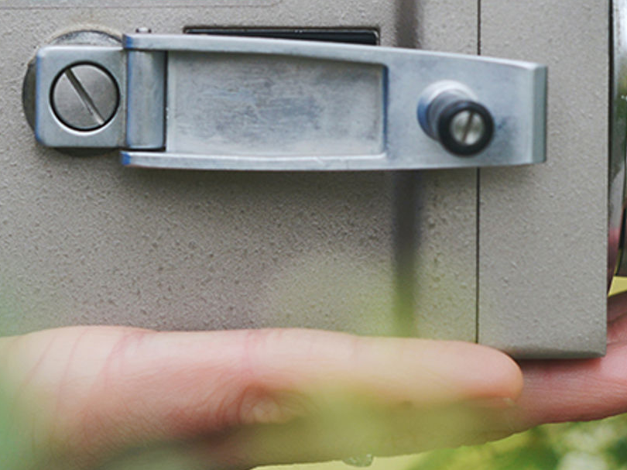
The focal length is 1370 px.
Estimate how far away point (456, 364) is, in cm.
17.5
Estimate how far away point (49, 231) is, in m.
0.185
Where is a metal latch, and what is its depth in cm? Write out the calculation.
Location: (286, 104)
Edges: (32, 95), (540, 113)
Size in the image = √((540 − 32)² + (113 − 95)²) = 508 px
Real size ≈ 6.7 cm
Depth = focal length × real size ÷ size in the image = 1370 × 6.7 ÷ 508 = 18.1 cm
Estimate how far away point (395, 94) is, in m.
0.179
